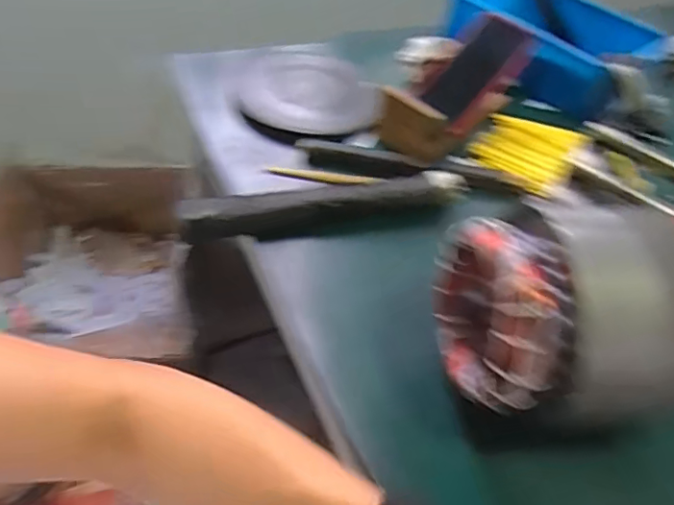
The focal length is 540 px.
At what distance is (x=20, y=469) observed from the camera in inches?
10.30

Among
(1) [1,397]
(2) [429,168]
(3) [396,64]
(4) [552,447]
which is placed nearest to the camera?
(1) [1,397]

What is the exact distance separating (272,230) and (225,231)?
1.82 inches

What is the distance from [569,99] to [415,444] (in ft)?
1.850

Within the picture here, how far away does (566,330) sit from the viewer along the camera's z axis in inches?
13.55

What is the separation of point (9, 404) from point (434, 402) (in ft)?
0.966

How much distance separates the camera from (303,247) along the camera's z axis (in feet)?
1.731

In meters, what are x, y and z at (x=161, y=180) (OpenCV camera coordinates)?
(-0.344, -0.143, 1.043)

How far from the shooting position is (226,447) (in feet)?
0.903

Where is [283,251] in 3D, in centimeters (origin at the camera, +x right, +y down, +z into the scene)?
(-5.2, -0.2, 52.0)

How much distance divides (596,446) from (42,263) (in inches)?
38.56

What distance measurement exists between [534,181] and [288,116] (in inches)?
11.77

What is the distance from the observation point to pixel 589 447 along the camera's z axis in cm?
41.0

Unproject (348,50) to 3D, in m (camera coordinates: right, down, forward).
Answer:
(0.017, -0.301, 0.790)

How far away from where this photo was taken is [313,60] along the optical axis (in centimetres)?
72.5

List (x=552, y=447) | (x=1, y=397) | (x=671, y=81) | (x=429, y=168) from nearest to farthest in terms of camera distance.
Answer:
(x=1, y=397) → (x=552, y=447) → (x=429, y=168) → (x=671, y=81)

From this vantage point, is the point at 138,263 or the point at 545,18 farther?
the point at 138,263

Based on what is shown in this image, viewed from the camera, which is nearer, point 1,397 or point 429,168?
point 1,397

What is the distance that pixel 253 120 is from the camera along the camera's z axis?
61.9 cm

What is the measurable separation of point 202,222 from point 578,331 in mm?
325

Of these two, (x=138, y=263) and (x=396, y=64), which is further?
(x=138, y=263)

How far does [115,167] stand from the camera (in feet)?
3.300

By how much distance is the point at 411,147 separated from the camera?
2.086 feet
